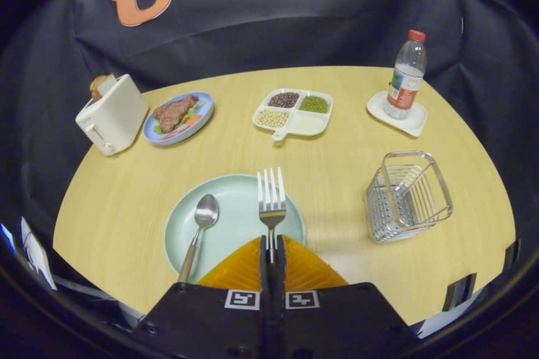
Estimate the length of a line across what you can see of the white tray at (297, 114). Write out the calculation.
True size ~ 16.5 cm
Edges: (253, 114), (331, 114)
Apparent size = 331 - 253 = 78 px
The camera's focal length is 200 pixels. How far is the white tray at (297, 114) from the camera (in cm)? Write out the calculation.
Depth = focal length * true size / apparent size = 200 * 16.5 / 78 = 42.3 cm
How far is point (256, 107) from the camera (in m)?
0.47
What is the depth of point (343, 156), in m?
0.34
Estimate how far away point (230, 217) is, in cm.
27.0
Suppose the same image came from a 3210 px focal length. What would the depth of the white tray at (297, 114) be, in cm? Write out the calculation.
Depth = focal length * true size / apparent size = 3210 * 16.5 / 78 = 679.0 cm
